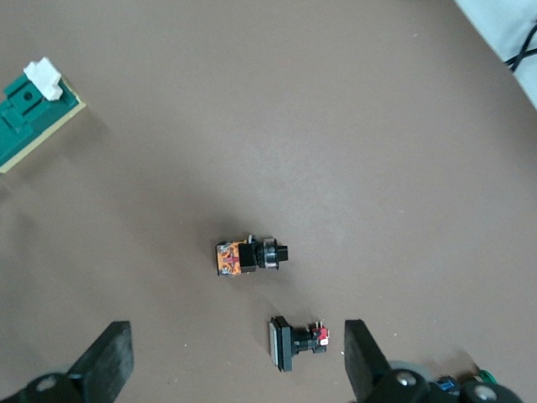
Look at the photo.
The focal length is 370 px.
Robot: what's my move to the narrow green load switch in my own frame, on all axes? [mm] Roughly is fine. Left 207 mm, up 135 mm, forward 214 mm.
